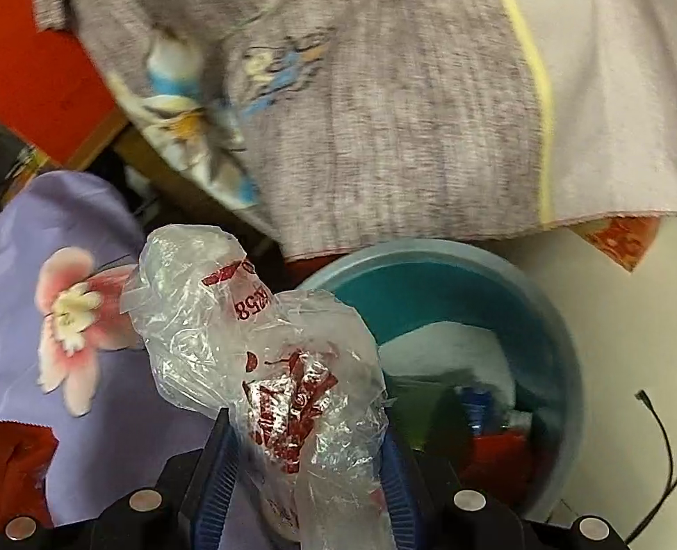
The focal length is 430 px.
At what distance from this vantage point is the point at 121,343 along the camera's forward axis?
273 millimetres

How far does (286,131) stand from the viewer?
35.5 cm

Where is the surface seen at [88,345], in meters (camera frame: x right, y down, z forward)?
(-0.186, 0.050, 0.277)

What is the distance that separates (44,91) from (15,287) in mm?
289

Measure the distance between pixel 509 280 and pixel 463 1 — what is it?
0.239 meters

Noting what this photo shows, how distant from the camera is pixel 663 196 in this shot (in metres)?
0.280

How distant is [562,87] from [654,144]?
9.9 centimetres

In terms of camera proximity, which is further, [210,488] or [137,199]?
[137,199]

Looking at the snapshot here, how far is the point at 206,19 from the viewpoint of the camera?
1.384ft

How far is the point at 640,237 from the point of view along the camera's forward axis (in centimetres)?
55.4

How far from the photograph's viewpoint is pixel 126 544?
5.6cm

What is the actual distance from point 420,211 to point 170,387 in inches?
8.99

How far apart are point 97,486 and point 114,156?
45.4cm

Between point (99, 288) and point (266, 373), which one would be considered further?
point (99, 288)

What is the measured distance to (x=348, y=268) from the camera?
31.3cm

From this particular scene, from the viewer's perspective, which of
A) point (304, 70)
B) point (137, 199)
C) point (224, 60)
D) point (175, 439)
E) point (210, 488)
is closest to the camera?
point (210, 488)

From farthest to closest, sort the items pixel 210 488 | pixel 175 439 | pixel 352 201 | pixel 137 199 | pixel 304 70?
pixel 137 199 → pixel 304 70 → pixel 352 201 → pixel 175 439 → pixel 210 488

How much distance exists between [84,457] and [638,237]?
749 millimetres

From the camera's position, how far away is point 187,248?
0.108m

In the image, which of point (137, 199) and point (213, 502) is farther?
point (137, 199)

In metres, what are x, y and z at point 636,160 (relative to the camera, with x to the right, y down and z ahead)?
(0.249, -0.101, 0.285)

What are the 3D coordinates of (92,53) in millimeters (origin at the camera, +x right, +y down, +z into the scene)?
(-285, -275, 401)

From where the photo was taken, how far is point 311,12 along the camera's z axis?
389 mm
